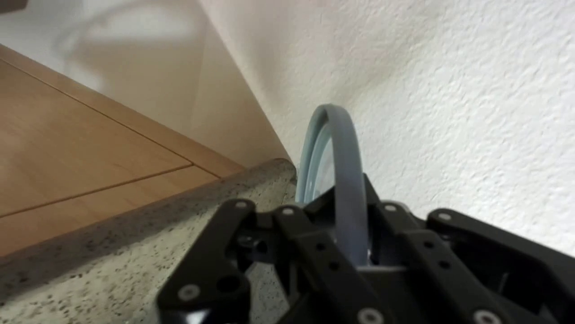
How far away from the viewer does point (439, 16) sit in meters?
0.304

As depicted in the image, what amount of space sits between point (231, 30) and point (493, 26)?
0.914 feet

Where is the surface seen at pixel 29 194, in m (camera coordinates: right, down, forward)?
(-0.215, 0.026, 0.273)

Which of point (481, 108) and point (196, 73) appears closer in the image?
point (481, 108)

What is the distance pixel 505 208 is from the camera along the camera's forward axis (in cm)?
31.4

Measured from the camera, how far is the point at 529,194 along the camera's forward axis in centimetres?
30.2

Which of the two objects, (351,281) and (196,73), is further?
(196,73)

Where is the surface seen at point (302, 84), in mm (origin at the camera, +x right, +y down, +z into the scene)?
(15, -90, 379)

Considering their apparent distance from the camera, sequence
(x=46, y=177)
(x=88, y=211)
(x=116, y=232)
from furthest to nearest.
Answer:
(x=46, y=177)
(x=88, y=211)
(x=116, y=232)

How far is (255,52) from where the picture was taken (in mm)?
397

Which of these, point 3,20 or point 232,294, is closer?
point 232,294

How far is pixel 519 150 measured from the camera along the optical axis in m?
0.299

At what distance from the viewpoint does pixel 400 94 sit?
335 millimetres

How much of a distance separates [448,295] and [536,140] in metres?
0.285

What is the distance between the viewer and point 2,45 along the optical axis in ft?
2.070

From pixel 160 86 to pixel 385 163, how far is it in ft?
1.094

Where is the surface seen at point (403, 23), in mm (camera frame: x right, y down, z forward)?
(110, -134, 319)

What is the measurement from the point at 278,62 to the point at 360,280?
1.116 ft

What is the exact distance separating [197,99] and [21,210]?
246mm

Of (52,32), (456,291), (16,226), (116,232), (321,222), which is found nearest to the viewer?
(456,291)

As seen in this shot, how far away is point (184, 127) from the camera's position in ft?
1.553

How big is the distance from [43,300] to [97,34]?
46.7 cm

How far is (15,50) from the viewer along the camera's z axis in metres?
0.616
